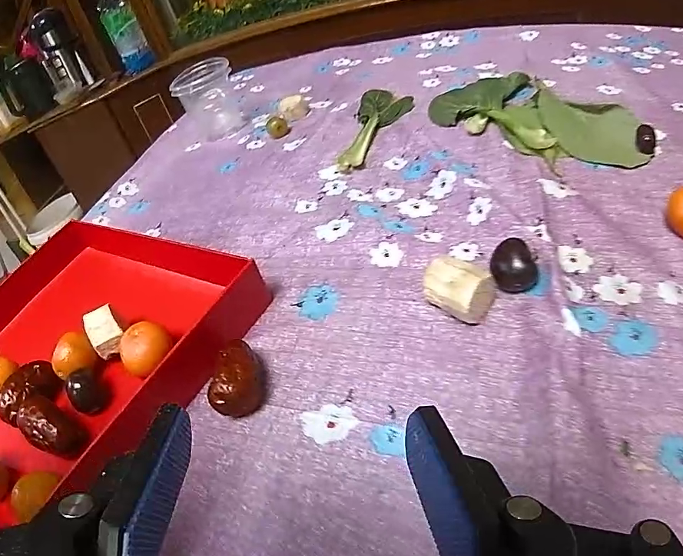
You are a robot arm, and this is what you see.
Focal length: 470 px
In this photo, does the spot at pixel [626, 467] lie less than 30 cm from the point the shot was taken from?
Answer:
yes
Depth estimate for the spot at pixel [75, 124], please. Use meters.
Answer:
1.417 m
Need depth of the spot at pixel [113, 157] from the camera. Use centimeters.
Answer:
150.4 cm
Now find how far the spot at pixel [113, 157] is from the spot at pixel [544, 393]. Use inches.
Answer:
65.4 in
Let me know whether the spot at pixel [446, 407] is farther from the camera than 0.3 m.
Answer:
no
